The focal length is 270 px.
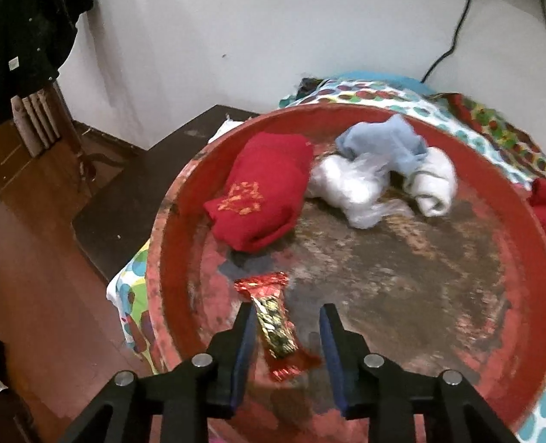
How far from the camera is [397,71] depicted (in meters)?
0.36

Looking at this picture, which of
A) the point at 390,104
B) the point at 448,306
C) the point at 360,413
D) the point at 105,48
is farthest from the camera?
the point at 105,48

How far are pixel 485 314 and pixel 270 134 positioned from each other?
0.22 metres

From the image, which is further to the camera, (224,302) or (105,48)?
(105,48)

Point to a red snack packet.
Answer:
[273,323]

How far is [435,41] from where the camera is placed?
0.28 meters

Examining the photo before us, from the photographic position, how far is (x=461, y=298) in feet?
0.50

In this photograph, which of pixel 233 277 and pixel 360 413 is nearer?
pixel 360 413

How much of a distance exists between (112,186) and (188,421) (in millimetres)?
540

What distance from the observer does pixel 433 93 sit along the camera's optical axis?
0.31m

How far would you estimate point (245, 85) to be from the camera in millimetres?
571

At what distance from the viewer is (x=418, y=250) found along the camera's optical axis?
0.18 m

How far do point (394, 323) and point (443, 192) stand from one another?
0.11 metres

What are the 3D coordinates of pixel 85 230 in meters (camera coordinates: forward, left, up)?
(0.404, 0.350, -0.009)

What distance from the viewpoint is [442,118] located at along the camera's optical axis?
0.28 m

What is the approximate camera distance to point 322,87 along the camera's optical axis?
14.10 inches

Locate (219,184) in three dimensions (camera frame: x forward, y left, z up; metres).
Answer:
(0.212, 0.044, 0.031)

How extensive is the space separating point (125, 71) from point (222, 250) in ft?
3.42
